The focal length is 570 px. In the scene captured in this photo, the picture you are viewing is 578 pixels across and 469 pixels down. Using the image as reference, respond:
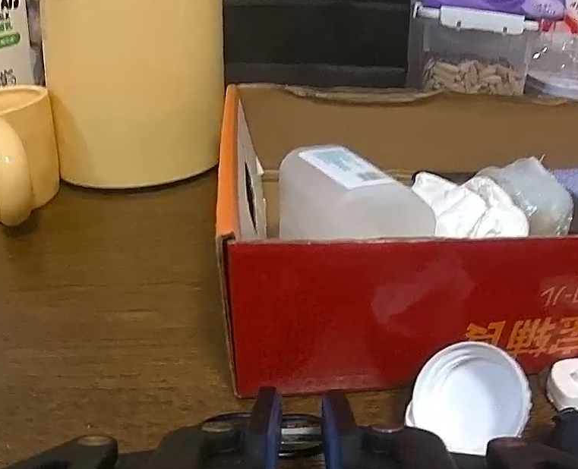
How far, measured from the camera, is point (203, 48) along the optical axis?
0.396m

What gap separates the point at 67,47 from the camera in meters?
0.360

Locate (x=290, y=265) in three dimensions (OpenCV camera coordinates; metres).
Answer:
(0.000, 0.010, 0.186)

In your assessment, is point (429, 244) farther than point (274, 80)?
No

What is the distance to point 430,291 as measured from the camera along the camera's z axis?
0.639 ft

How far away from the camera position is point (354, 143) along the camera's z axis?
0.409m

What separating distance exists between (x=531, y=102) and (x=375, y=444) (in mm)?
373

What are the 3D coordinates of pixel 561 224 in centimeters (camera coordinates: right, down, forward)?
(14.0, -0.7, 27.0)

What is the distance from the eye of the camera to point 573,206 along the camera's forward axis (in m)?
0.287

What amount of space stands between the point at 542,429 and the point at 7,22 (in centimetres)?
49.6

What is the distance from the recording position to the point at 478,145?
0.415 meters

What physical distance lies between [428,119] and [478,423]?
0.274 meters

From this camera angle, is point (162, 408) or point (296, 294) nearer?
point (296, 294)

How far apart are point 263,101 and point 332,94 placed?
0.157 feet

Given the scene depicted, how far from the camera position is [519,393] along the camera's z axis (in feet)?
0.569

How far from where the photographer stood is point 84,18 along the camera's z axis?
0.347 m

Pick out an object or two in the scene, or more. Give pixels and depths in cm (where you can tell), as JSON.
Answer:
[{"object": "large white lid", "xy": [471, 397], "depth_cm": 18.4}, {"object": "yellow jug", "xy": [134, 20], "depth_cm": 35.3}, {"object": "white plastic container", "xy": [345, 203], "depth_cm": 23.0}, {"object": "red cardboard box", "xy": [383, 301], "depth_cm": 19.6}, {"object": "black USB cable", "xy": [297, 428]}]

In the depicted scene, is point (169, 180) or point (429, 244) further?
point (169, 180)
